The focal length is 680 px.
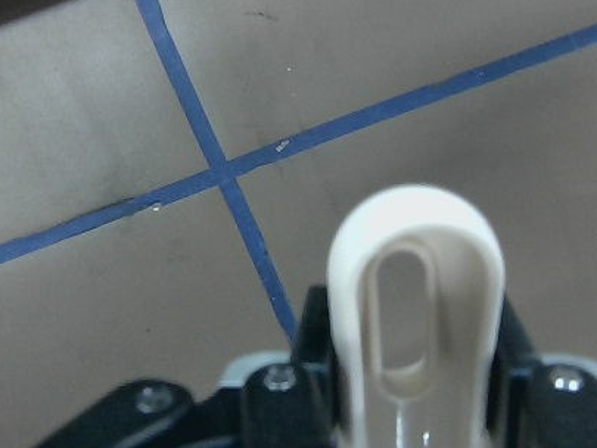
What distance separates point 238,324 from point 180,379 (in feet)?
0.146

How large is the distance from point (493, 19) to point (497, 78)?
0.099 feet

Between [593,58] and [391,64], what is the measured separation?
10.6 centimetres

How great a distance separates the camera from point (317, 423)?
4.02 inches

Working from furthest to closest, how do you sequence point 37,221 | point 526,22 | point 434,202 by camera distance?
point 37,221 > point 526,22 > point 434,202

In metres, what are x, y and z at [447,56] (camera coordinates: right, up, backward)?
(0.076, 0.086, -0.341)

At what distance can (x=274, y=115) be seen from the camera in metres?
0.347

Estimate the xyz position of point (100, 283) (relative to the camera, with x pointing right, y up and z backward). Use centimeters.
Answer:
(-10.4, -3.1, -37.2)

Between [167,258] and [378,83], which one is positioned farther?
[167,258]

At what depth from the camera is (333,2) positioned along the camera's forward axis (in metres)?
0.333

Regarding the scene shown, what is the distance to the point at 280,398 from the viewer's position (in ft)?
0.358

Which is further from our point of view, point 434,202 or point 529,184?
point 529,184

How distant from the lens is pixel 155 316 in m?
0.377

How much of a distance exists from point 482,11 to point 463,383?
0.241 metres

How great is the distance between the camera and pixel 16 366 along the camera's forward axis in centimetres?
38.4

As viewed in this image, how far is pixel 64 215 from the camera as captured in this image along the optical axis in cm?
36.3

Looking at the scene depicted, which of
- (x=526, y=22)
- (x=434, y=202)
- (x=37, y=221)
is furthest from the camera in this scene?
(x=37, y=221)

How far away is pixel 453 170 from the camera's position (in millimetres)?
356

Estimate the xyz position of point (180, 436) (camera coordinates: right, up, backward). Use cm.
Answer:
(-1.8, -3.2, -10.8)

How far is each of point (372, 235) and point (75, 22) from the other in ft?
0.866

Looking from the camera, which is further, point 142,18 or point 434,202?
point 142,18

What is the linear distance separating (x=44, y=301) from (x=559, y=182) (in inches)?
11.06

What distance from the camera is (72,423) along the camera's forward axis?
0.105 m
